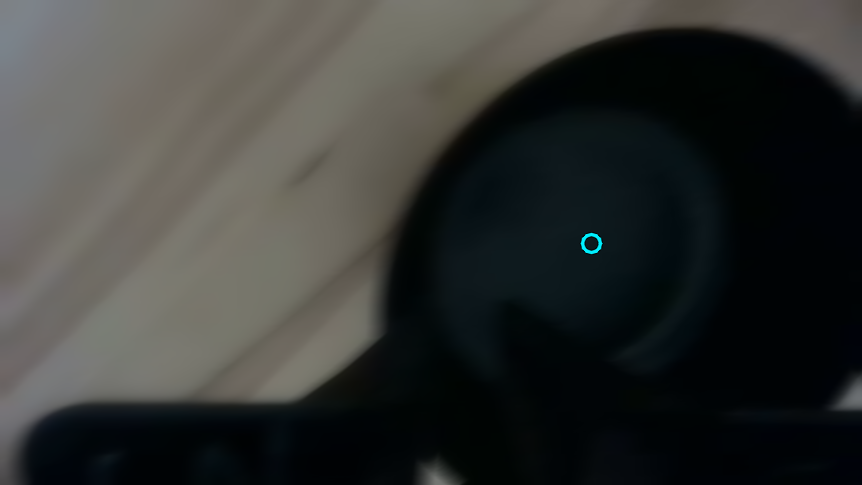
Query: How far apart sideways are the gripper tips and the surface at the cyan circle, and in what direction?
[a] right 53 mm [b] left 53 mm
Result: a
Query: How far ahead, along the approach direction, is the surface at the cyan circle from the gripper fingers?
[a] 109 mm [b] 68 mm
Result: b
